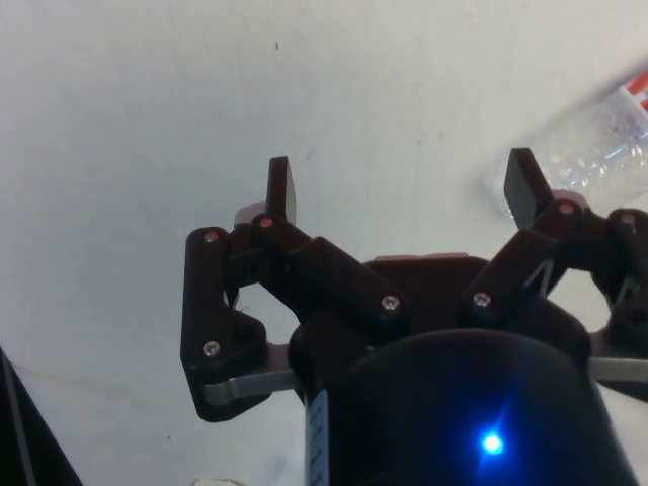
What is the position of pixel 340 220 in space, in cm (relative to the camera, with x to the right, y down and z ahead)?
(1.2, -2.8, 49.6)

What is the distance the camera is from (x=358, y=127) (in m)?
0.444

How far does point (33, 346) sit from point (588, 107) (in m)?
0.510

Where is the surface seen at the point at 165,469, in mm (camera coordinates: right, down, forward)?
(-184, 247, 713)

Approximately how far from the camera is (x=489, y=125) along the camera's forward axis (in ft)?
1.467

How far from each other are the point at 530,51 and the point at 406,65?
0.082m

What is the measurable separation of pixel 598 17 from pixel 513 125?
0.086m

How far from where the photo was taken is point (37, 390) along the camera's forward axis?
2.012 ft

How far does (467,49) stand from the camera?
411mm

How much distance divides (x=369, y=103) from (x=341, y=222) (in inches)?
4.09

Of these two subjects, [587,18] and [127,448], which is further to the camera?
[127,448]

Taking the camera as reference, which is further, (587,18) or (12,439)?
(12,439)

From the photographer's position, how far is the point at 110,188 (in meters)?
0.468

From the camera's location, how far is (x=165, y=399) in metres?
0.631

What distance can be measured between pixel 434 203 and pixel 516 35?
0.137 metres

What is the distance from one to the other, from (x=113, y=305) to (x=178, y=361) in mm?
90

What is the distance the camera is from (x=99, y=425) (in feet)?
2.146

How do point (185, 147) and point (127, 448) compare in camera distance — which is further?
point (127, 448)

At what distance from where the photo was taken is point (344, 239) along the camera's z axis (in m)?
0.508

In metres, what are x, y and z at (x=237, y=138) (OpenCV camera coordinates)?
(-0.064, -0.084, 0.446)

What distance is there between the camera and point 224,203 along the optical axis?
481mm

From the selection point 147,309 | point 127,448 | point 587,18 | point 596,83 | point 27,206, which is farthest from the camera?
point 127,448

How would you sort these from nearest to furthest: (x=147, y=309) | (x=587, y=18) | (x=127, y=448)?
(x=587, y=18)
(x=147, y=309)
(x=127, y=448)
